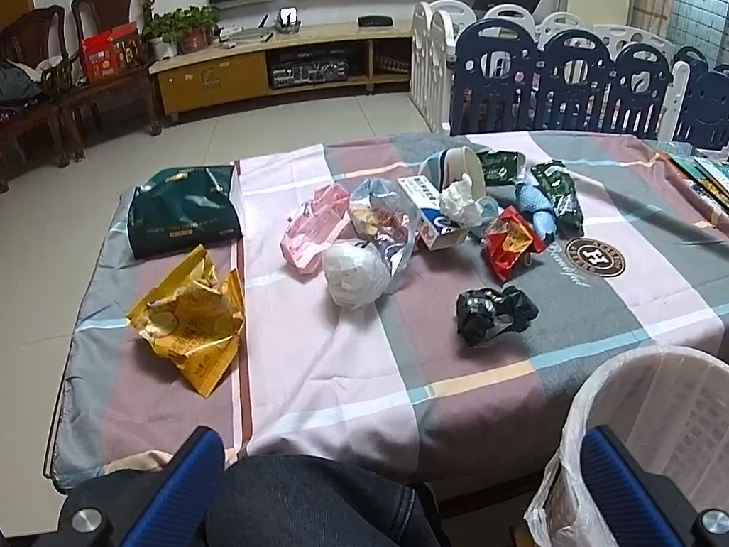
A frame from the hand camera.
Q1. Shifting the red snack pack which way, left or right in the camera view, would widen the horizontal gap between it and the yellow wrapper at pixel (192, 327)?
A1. Right.

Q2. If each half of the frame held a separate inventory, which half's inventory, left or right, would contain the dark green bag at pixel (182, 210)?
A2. Left.

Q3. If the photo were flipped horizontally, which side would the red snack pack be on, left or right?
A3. Left.

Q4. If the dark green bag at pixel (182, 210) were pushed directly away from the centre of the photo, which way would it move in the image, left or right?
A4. Left.

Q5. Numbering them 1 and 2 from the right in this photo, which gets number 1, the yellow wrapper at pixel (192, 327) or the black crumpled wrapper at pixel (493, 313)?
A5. The black crumpled wrapper.

